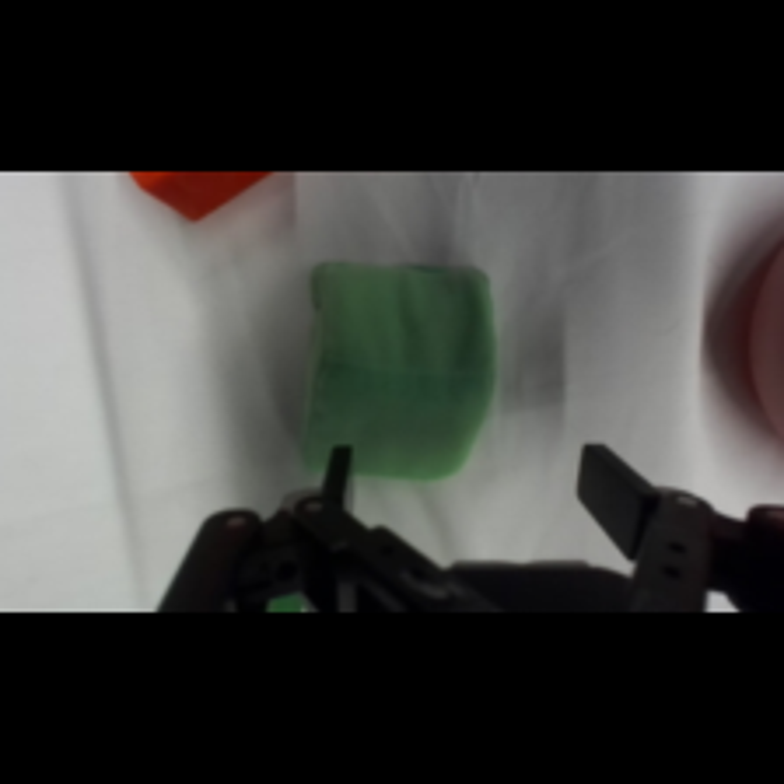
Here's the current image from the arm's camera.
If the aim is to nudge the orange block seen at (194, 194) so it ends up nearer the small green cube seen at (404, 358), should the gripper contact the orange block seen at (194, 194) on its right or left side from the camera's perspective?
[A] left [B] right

A

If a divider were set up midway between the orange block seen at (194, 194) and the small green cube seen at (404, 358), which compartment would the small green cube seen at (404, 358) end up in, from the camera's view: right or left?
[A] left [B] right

B

